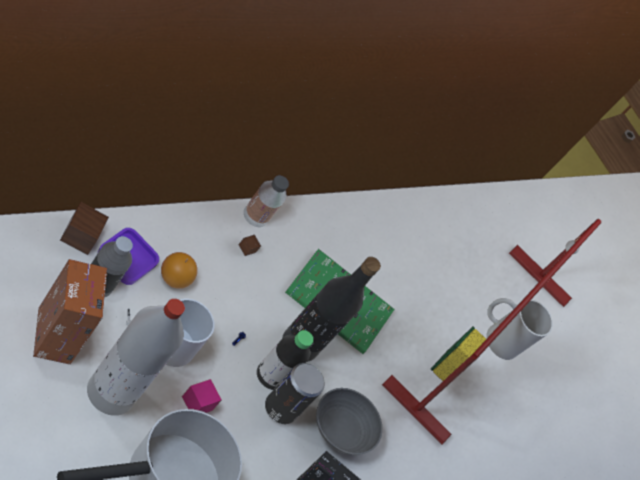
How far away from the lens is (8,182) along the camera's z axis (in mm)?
3289

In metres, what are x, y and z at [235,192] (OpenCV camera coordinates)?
(-0.190, -0.107, 3.663)

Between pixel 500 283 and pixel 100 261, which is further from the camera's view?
pixel 500 283

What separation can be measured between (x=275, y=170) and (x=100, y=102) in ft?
1.976

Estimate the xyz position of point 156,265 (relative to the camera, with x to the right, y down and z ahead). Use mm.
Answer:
(-300, 47, 2991)

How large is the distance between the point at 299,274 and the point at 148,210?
31.4 centimetres

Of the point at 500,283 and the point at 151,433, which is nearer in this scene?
the point at 151,433

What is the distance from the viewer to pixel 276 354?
2905mm

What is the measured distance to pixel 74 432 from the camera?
9.016 feet

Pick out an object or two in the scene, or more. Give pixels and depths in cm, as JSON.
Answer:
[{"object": "bottle", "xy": [266, 201], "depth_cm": 308.6}]

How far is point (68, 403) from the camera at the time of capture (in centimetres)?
277.2

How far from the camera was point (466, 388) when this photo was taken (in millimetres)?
3170

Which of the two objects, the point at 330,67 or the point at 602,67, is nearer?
the point at 330,67

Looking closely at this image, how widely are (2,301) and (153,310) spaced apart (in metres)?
0.347

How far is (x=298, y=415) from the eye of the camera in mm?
2920

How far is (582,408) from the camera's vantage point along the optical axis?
327.4 cm

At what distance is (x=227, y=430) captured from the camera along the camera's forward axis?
276.8 centimetres

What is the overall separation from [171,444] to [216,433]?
3.35 inches
